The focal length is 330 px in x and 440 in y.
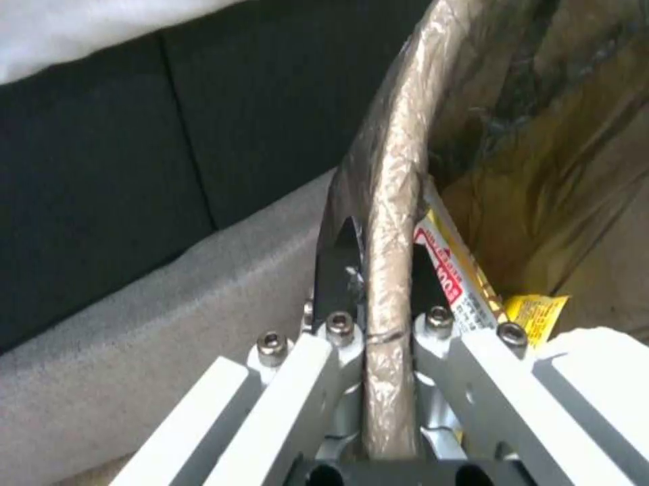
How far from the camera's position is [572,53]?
166 millimetres

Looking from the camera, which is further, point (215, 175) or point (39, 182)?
point (215, 175)

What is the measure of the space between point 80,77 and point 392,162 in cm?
21.5

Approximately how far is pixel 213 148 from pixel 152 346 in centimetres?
16.1

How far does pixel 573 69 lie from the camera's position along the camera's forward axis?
0.173m

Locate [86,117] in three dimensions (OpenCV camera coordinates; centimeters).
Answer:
(-16.2, -6.6, 21.9)

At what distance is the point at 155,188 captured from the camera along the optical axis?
272 mm

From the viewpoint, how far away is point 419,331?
0.095 m

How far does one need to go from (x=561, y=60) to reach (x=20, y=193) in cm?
34.5

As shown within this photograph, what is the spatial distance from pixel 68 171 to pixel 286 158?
0.180 m

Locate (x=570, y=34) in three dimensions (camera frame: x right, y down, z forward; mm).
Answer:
(122, -78, 156)

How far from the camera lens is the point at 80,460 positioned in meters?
0.365

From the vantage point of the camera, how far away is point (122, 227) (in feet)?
0.900

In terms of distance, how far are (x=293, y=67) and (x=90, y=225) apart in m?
0.194

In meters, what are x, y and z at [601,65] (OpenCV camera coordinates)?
(0.150, -0.073, 0.172)

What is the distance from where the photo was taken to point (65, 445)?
34.4cm

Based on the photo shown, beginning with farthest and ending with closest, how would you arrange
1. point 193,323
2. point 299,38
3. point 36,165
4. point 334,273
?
point 193,323 → point 299,38 → point 36,165 → point 334,273

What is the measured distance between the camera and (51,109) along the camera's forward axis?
0.207 m

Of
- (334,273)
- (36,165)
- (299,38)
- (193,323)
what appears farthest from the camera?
(193,323)

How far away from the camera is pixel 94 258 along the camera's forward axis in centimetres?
27.5

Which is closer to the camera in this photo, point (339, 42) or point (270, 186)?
point (339, 42)

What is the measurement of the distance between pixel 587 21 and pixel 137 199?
12.14 inches

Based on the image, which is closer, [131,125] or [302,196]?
[131,125]
